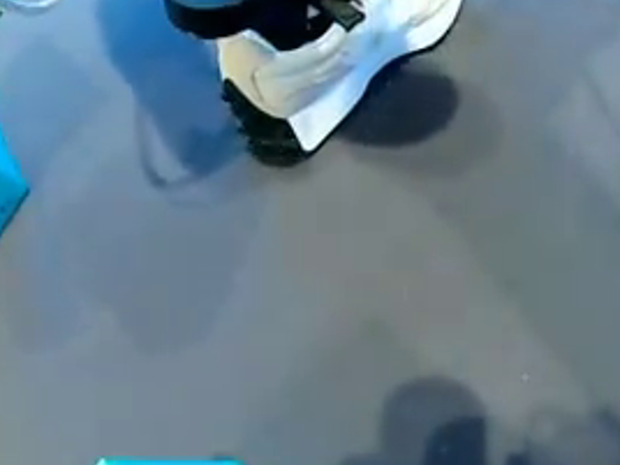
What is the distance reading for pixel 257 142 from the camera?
1.340ft

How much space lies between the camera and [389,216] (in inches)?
14.27

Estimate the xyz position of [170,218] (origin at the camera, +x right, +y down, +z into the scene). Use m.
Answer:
(-0.126, -0.016, 0.426)

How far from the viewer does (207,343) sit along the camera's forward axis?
36.5 centimetres

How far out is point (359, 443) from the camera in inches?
11.82

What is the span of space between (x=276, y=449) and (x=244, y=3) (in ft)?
0.914

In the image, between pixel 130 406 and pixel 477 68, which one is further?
pixel 477 68

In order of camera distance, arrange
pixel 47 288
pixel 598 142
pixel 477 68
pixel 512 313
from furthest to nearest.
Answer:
pixel 47 288 → pixel 477 68 → pixel 598 142 → pixel 512 313

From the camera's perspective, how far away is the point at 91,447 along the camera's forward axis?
362 millimetres

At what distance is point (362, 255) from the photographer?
14.00 inches

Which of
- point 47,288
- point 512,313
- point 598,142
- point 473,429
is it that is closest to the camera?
point 473,429

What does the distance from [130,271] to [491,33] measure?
390 millimetres

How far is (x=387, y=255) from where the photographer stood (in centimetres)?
34.9

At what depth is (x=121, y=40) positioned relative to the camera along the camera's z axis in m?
0.591

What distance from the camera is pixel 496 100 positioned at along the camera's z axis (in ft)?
1.254

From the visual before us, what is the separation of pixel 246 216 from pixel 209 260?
4.6cm

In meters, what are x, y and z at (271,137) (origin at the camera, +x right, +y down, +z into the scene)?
(-0.033, -0.077, 0.395)

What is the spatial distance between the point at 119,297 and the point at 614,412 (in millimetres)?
403

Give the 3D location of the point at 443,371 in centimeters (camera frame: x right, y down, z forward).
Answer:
(8.6, 9.1, 30.3)

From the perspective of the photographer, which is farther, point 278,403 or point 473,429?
point 278,403

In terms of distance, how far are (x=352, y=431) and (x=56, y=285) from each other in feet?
1.079

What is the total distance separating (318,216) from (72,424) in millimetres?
281

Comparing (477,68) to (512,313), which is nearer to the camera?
(512,313)
